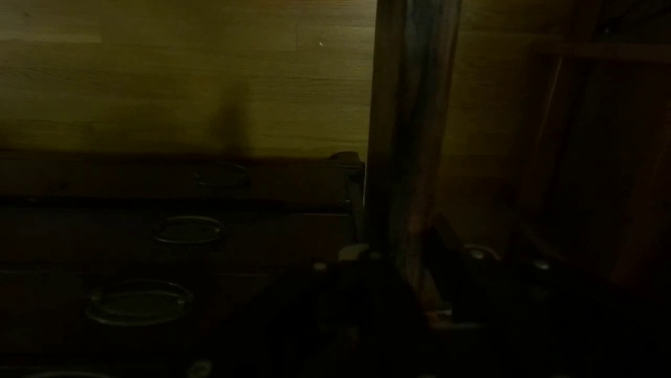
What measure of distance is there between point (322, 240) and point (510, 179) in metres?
0.667

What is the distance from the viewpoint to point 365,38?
0.866 metres

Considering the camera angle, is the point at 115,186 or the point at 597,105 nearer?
the point at 115,186

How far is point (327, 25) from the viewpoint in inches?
33.57

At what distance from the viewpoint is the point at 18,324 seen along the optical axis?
36.0 cm

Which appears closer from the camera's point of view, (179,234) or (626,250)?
(179,234)

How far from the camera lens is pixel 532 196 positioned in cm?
87.9

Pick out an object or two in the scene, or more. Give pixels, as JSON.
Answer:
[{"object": "long wooden bar", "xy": [411, 105]}]

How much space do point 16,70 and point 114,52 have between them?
224mm

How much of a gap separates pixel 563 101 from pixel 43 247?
93.1 centimetres

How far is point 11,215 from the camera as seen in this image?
562 millimetres

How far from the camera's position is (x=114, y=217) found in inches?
22.59

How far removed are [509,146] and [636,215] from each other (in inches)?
17.08

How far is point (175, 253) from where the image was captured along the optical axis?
489 millimetres

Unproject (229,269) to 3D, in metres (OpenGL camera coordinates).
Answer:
(-0.130, -0.094, -0.463)

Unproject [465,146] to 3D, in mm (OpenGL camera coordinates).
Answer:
(321, 113, -965)

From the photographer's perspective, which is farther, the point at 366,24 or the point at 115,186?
the point at 366,24

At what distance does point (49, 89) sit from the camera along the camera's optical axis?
879mm
